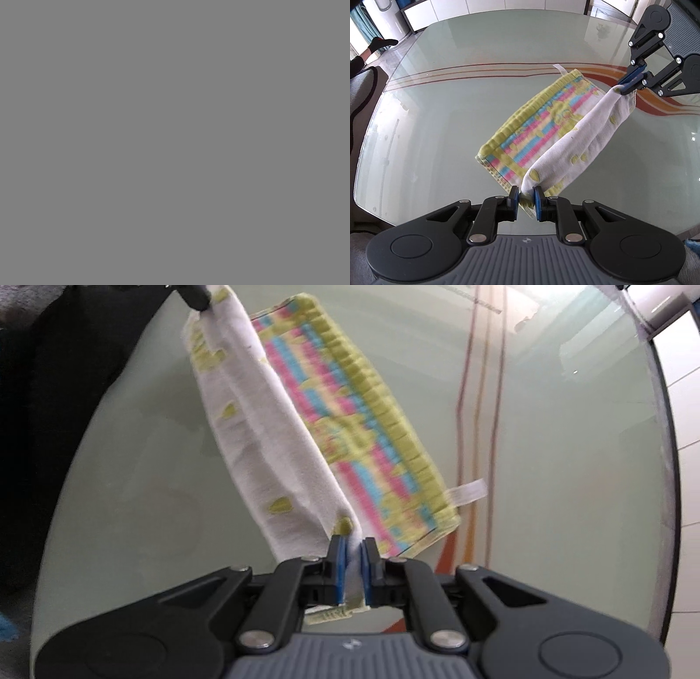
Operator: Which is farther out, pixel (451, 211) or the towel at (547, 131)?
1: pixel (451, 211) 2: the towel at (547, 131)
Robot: 2
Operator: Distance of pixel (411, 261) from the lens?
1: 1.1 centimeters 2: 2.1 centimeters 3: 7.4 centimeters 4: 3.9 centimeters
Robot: 4
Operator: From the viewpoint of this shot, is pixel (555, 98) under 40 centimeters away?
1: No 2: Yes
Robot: 2
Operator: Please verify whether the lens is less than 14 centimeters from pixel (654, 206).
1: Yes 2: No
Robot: 2
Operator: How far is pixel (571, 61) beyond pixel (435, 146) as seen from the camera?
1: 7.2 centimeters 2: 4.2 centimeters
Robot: 1
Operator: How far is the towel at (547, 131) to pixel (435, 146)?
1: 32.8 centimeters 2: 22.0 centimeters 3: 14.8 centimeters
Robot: 2
